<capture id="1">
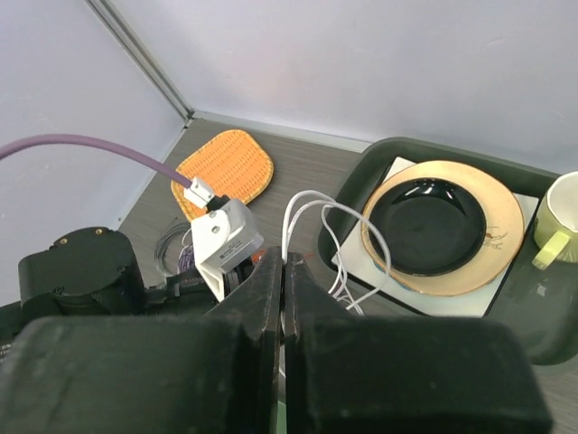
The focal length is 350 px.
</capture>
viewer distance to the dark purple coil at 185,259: 64.0 cm.
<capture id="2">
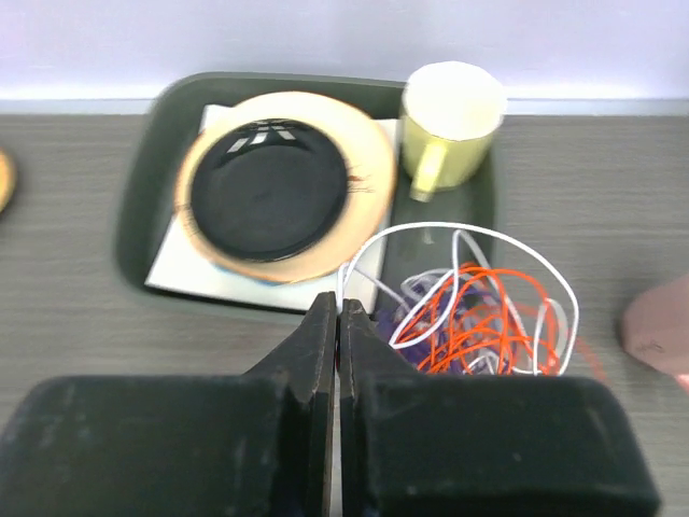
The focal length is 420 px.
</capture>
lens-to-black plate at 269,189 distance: 39.7 cm.
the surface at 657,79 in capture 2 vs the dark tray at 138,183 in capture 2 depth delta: 6.8 cm.
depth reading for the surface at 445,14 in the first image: 39.6 cm.
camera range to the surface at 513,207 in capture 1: 44.7 cm.
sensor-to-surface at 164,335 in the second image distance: 40.6 cm.
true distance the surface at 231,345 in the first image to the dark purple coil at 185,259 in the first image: 63.1 cm.
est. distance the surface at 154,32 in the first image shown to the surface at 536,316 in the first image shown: 78.6 cm.
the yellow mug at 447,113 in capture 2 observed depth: 35.3 cm.
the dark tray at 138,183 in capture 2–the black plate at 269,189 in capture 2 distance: 13.1 cm.
